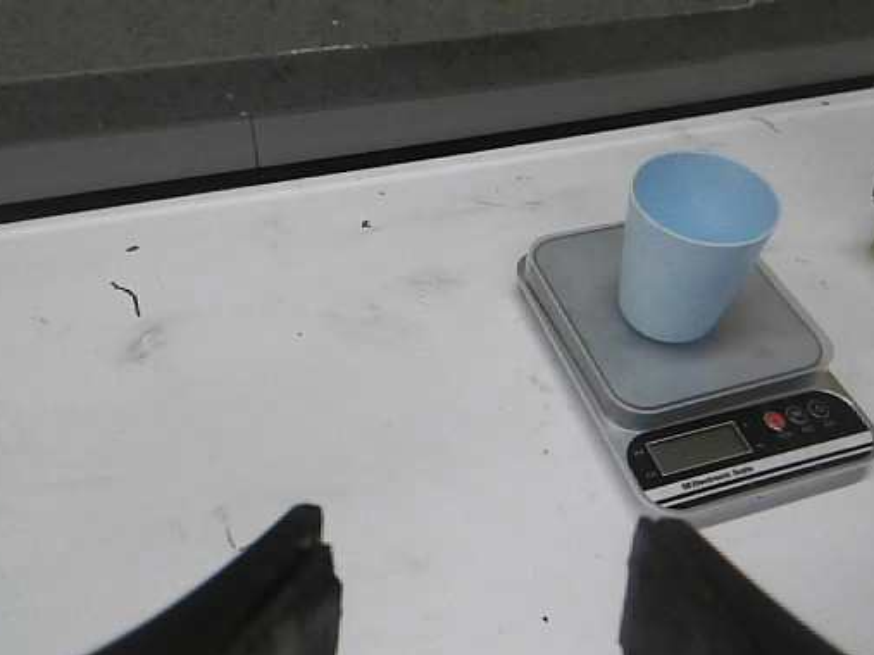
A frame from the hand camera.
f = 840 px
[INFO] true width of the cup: 7 centimeters
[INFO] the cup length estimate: 10 centimeters
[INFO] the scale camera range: 46 centimeters
